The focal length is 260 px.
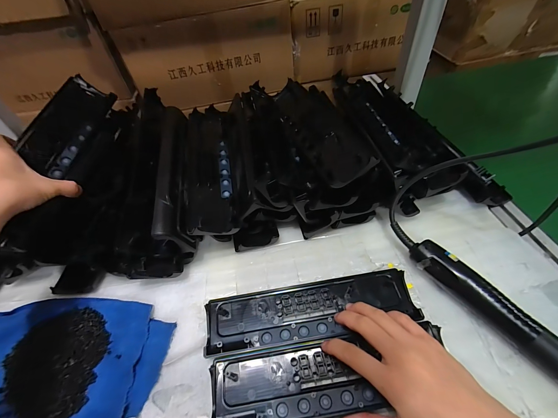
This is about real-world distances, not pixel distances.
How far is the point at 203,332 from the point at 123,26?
0.916 m

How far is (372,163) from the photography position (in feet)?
1.036

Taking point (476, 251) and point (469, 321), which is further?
point (476, 251)

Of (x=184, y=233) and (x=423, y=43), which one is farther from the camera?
(x=423, y=43)

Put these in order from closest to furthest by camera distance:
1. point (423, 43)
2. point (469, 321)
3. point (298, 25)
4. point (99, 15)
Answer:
point (469, 321), point (423, 43), point (99, 15), point (298, 25)

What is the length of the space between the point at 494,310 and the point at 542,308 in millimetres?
75

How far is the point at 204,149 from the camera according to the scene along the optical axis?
1.400 feet

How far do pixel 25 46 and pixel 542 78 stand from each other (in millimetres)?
1654

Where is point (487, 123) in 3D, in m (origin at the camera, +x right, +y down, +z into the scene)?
(0.718, -0.295, 0.901)

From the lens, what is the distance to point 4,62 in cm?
90.2

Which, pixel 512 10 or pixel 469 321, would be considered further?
pixel 512 10

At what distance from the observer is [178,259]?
0.355 m

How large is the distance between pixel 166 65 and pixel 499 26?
3.972ft

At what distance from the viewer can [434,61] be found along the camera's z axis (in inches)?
44.64

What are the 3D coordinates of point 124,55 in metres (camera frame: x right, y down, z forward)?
(-0.467, -0.466, 0.793)

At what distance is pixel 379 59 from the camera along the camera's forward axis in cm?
96.9

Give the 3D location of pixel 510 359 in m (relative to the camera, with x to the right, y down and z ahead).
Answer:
(0.239, 0.155, 0.270)

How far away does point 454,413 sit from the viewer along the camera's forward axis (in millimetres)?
203

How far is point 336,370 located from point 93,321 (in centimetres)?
29.9

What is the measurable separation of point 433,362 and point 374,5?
101.8 cm

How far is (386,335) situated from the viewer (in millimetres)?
251

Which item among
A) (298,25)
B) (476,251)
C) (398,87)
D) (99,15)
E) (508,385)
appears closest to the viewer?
(508,385)

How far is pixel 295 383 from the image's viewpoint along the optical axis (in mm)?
274
